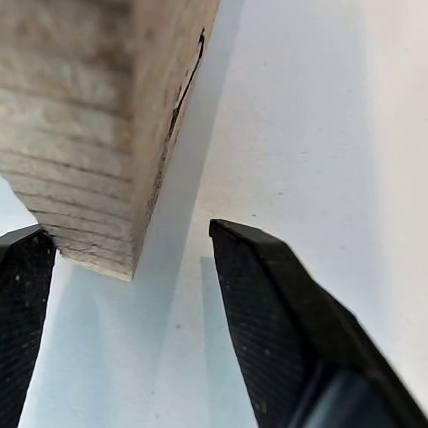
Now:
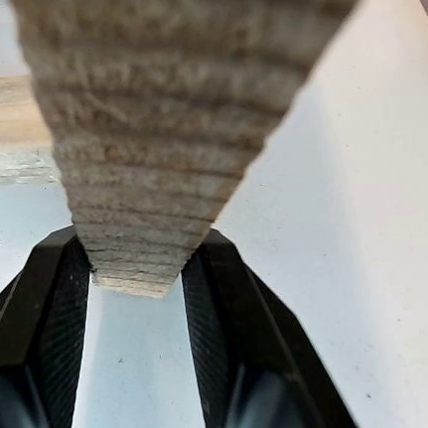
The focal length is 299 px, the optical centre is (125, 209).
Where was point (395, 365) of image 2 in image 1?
out of view
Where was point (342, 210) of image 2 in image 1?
[420, 193]
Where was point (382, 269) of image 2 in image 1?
out of view
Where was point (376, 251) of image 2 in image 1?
out of view
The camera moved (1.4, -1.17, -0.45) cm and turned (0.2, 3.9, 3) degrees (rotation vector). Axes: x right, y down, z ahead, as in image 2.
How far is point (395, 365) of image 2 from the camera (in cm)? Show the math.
Match in image 1: out of view, so can't triangulate
Depth ~ 9.9 cm
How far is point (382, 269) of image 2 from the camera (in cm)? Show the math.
Match in image 1: out of view, so can't triangulate
Depth ~ 11.4 cm
